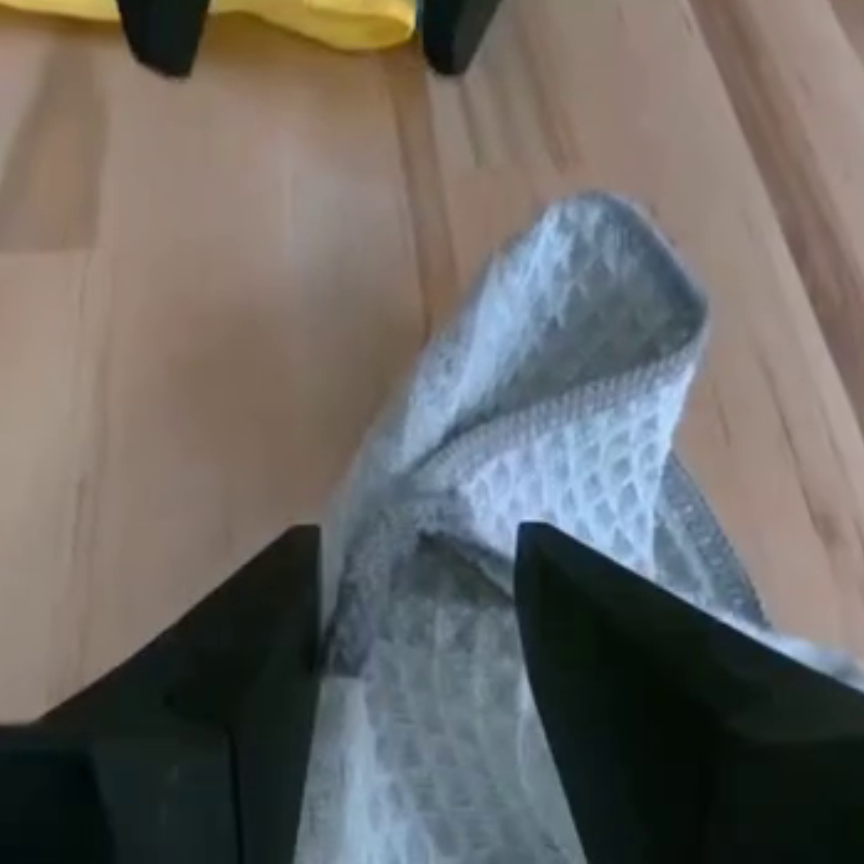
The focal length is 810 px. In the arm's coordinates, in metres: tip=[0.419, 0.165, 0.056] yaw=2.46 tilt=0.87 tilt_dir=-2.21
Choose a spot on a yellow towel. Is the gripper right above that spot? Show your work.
Yellow towel: at (345, 8)
Going straight down, the gripper lands at: (418, 618)
Gap right in the picture ≈ -0.014 m
Gap up in the picture ≈ 0.176 m
Picture right, in the arm's axes = (cos(yaw), sin(yaw)) = (cos(2.46), sin(2.46)) = (-0.777, 0.630)
Picture up, in the arm's axes = (-sin(yaw), cos(yaw)) = (-0.630, -0.777)
Move = gap right × picture right + gap up × picture up = -0.014 × (-0.777, 0.630) + 0.176 × (-0.630, -0.777) = (-0.100, -0.146) m
Target = tip + move = (0.419, 0.165) + (-0.100, -0.146) = (0.319, 0.019) m
Distance to move = √((-0.100)² + (-0.146)²) = 0.177 m
Lined up (within 0.02 m)? 0.177 ≥ 0.02, so no
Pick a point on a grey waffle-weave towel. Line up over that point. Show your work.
Grey waffle-weave towel: at (521, 434)
Going straight down, the gripper lands at: (418, 618)
Gap right in the picture ≈ 0.018 m
Gap up in the picture ≈ 0.029 m
Picture right, in the arm's axes = (cos(yaw), sin(yaw)) = (cos(2.46), sin(2.46)) = (-0.777, 0.630)
Picture up, in the arm's axes = (-sin(yaw), cos(yaw)) = (-0.630, -0.777)
Move = gap right × picture right + gap up × picture up = 0.018 × (-0.777, 0.630) + 0.029 × (-0.630, -0.777) = (-0.032, -0.011) m
Target = tip + move = (0.419, 0.165) + (-0.032, -0.011) = (0.387, 0.154) m
Distance to move = √((-0.032)² + (-0.011)²) = 0.034 m
Lined up before moving (within 0.02 m)? 0.034 ≥ 0.02, so no
